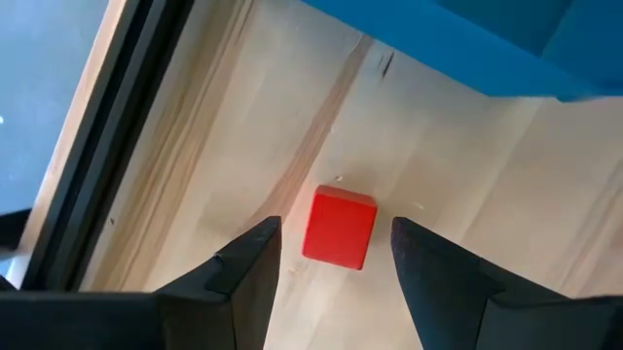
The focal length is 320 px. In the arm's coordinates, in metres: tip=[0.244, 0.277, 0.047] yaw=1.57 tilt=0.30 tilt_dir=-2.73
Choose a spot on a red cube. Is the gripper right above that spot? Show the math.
Red cube: at (343, 214)
Going straight down, the gripper lands at: (345, 216)
Gap right in the image ≈ -0.001 m
Gap up in the image ≈ 0.001 m
Image right, in the arm's axes = (cos(yaw), sin(yaw)) = (cos(1.57), sin(1.57)) = (0.001, 1.000)
Image up, in the arm's axes = (-sin(yaw), cos(yaw)) = (-1.000, 0.001)
Move = gap right * image right + gap up * image up = -0.001 * (0.001, 1.000) + 0.001 * (-1.000, 0.001) = (-0.001, -0.001) m
Goal = tip + move = (0.244, 0.277) + (-0.001, -0.001) = (0.243, 0.276) m
Distance to move = sqrt((-0.001)^2 + (-0.001)^2) = 0.001 m
Lined up (within 0.02 m)? 0.001 < 0.02, so yes
